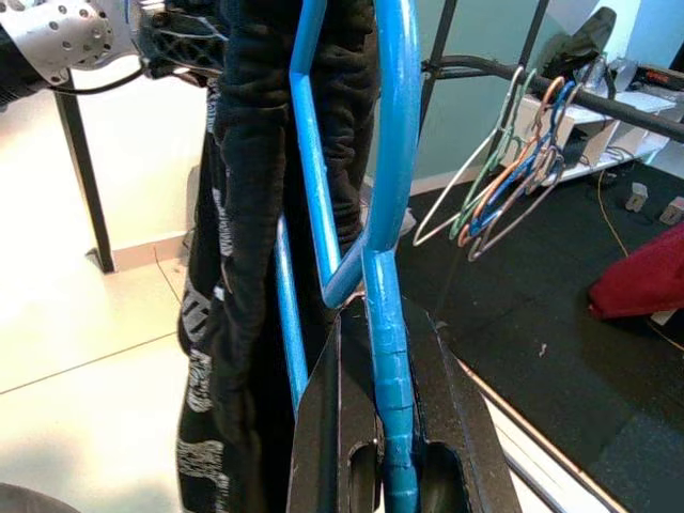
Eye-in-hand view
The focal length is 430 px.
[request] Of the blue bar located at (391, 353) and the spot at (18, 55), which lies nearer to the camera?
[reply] the blue bar located at (391, 353)
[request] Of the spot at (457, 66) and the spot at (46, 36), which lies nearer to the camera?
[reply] the spot at (46, 36)
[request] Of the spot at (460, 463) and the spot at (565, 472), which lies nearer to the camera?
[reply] the spot at (460, 463)
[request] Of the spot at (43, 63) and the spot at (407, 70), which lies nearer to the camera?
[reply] the spot at (407, 70)
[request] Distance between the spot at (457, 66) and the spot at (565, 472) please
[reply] roughly 95.0 centimetres
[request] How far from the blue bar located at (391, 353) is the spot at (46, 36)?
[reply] roughly 36.1 centimetres
